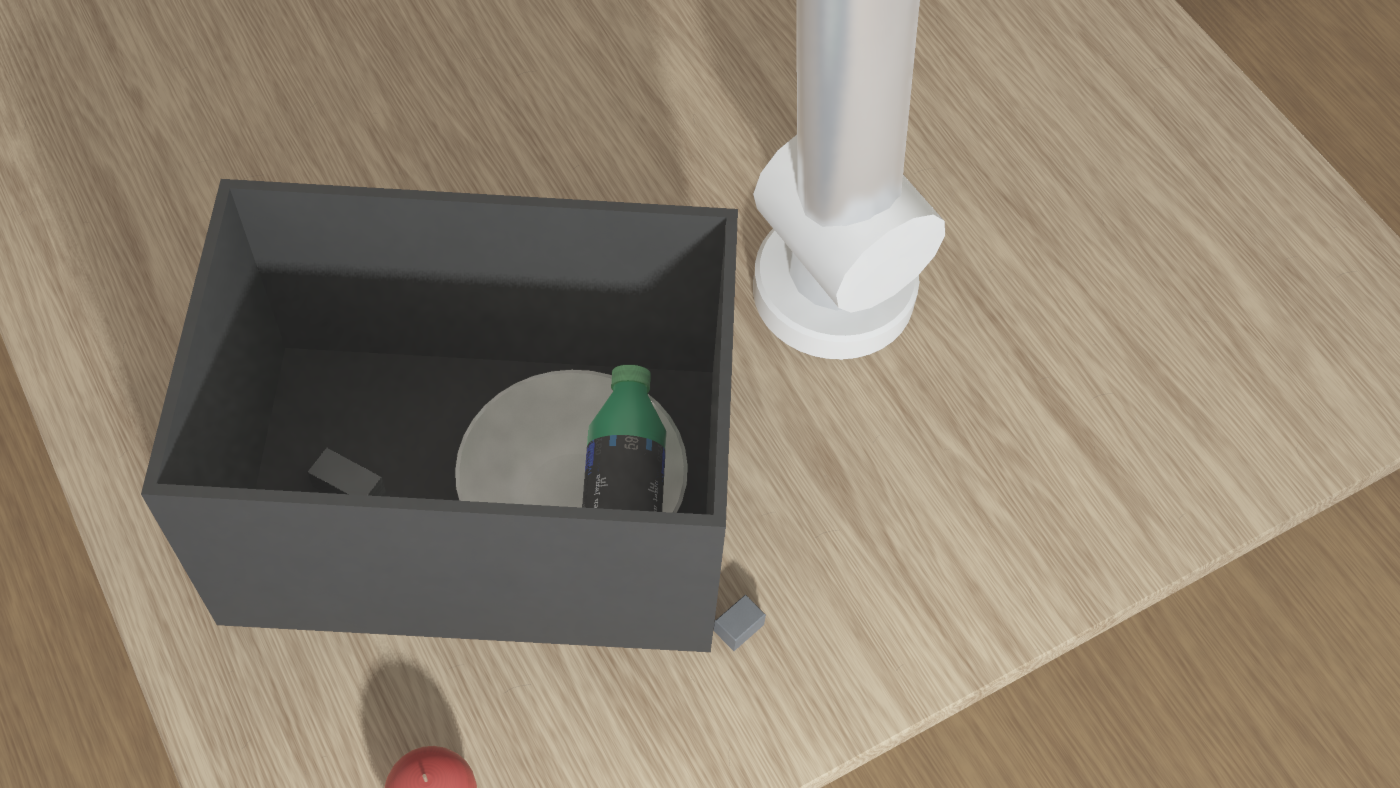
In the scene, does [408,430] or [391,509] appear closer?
[391,509]

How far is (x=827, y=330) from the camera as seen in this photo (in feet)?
4.357

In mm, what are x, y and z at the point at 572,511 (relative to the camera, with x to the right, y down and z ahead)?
(-83, 77, 1026)

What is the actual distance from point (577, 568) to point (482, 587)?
8.1 cm

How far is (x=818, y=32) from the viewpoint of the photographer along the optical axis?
1046 millimetres

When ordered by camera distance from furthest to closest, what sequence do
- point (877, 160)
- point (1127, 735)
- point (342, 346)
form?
point (1127, 735) > point (342, 346) > point (877, 160)

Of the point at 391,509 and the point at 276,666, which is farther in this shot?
the point at 276,666

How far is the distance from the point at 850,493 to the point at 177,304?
59.9 centimetres

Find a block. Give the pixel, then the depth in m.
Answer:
[739, 622], 1.202 m

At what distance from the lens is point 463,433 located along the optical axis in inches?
51.18

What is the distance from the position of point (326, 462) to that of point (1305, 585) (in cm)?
128.2

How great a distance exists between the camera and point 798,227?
1264 mm

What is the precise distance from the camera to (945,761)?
1.828 m

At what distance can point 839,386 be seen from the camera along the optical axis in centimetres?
134.1

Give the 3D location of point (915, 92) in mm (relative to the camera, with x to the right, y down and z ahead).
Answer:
(207, -290, 1514)

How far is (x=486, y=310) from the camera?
1273mm

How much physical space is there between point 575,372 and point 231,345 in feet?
0.881

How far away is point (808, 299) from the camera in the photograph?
1.343 metres
